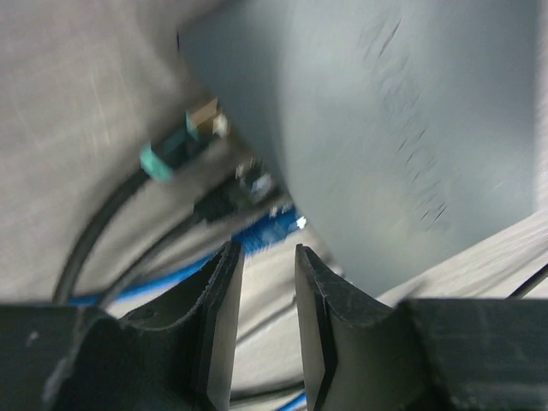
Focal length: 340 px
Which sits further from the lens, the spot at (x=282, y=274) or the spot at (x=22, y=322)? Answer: Farther: the spot at (x=282, y=274)
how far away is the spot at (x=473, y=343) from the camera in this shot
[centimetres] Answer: Depth: 3.2 cm.
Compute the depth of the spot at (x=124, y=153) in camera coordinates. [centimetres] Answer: About 12.6 cm from the camera.
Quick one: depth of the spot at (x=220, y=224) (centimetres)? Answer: Estimated at 15.9 cm.
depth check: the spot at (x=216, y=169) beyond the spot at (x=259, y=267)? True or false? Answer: False
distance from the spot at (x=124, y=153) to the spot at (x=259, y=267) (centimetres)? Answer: 9.3 cm or so.
